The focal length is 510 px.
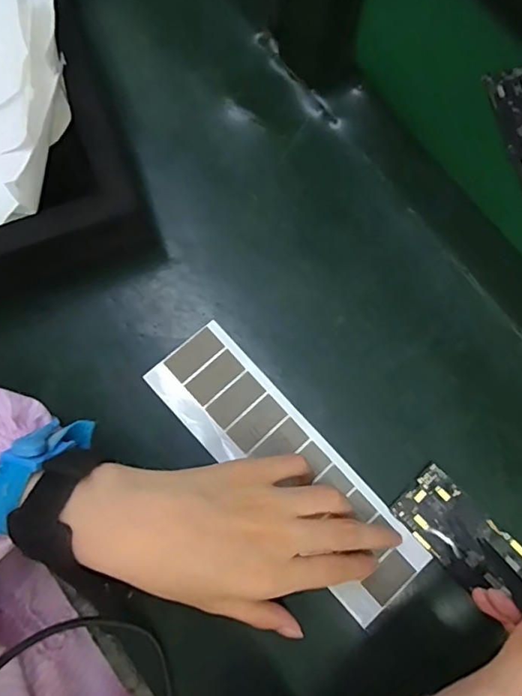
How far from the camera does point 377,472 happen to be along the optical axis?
33.7 cm

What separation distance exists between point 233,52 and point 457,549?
1.329 feet

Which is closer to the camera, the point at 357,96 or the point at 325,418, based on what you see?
the point at 325,418

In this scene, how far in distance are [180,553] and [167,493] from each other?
0.102 ft

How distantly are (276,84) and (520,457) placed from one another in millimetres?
335

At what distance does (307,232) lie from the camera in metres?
0.385

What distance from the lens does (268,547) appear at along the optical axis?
272mm

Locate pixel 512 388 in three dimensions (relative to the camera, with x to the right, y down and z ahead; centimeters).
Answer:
(17.6, 2.9, 34.7)

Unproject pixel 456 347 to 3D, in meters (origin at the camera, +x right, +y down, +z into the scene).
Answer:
(0.140, 0.000, 0.356)

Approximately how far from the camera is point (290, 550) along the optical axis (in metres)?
0.277

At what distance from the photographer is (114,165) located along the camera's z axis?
34.6 cm

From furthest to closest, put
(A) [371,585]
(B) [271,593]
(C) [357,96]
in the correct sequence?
(C) [357,96] > (A) [371,585] > (B) [271,593]

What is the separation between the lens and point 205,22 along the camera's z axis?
42.1cm

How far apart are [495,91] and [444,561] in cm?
36.1

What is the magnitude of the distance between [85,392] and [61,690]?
211 mm

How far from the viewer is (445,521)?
12.87 inches

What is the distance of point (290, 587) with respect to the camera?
274 millimetres

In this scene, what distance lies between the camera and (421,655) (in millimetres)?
305

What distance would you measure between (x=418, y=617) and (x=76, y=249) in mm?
333

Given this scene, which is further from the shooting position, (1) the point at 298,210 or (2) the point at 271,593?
(1) the point at 298,210

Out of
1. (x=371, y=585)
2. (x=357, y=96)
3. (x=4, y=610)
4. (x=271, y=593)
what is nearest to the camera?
(x=271, y=593)

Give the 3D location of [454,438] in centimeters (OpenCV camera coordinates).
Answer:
(13.3, 6.2, 34.2)
